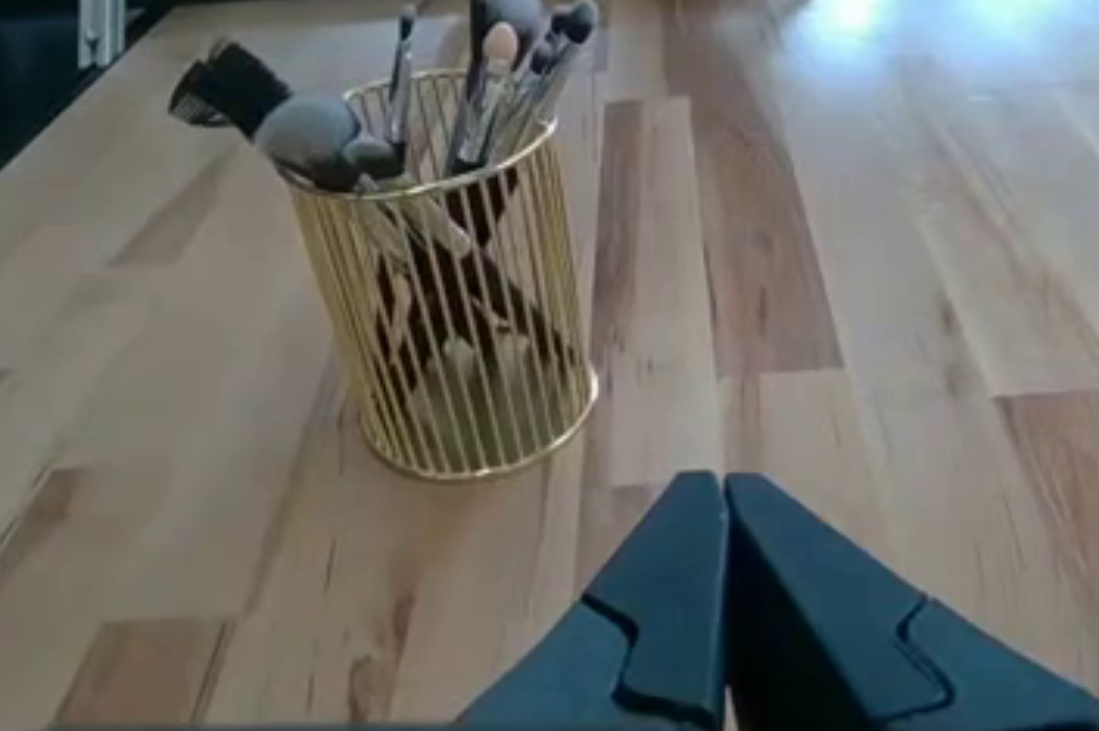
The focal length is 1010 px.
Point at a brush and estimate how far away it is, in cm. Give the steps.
Location: (228, 91)
Endpoints: (199, 125), (260, 59)
Apparent size = sqrt((260 - 199)^2 + (125 - 59)^2) = 90 px
True size ≈ 2.4 cm
Depth = focal length * true size / apparent size = 1010 * 2.4 / 90 = 26.9 cm
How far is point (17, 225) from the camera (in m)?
0.47
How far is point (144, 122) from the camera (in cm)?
55.2
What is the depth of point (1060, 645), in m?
0.25
